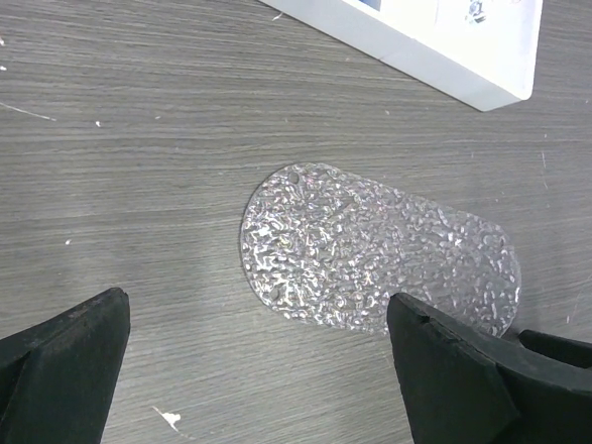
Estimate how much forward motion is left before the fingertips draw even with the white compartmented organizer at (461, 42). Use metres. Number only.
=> 0.308
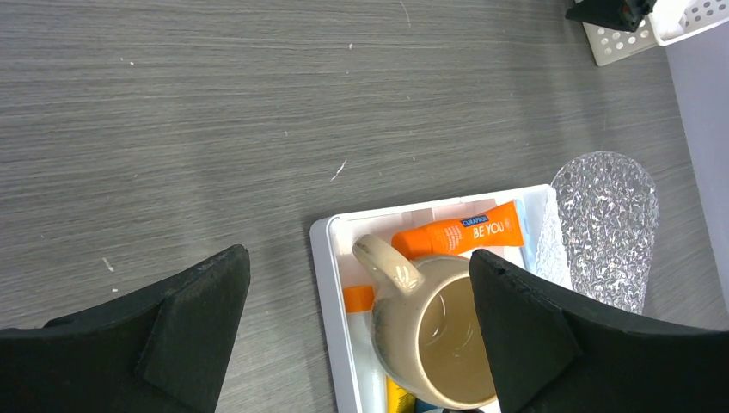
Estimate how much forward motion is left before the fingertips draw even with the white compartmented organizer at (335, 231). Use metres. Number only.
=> 0.100
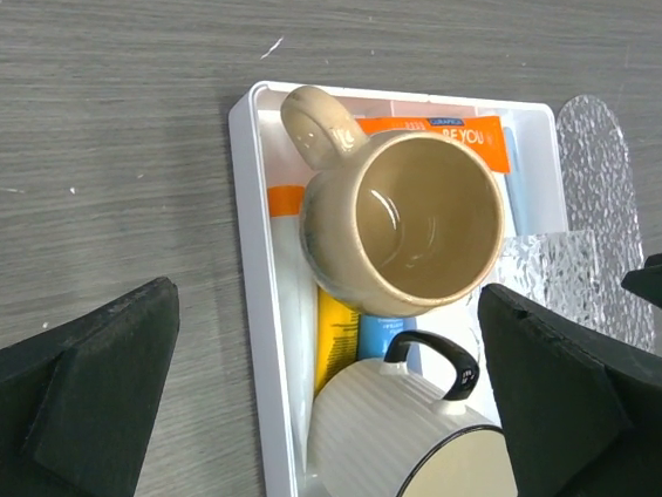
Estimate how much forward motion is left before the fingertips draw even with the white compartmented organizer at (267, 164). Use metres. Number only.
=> 0.152
